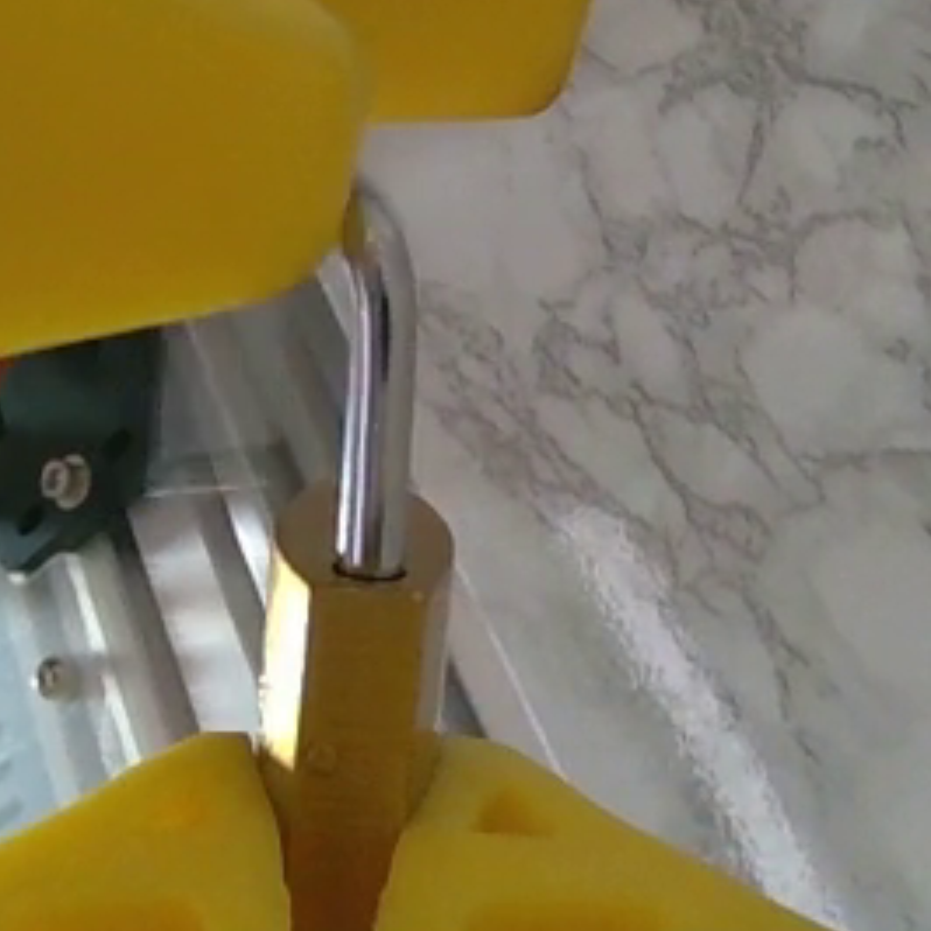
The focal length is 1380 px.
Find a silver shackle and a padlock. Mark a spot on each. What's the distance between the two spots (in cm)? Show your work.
Silver shackle: pixel (379, 386), depth ≈ 7.7 cm
Padlock: pixel (365, 554), depth ≈ 8.2 cm
Difference in the image plane ≈ 1.0 cm
Depth difference = 8.2 − 7.7 = 0.5 cm
Total distance = √(difference in the image plane² + depth difference²) = √(1.0² + 0.5²) = 1.1 cm
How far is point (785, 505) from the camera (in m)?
0.25
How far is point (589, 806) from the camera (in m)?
0.08
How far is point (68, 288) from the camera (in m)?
0.07
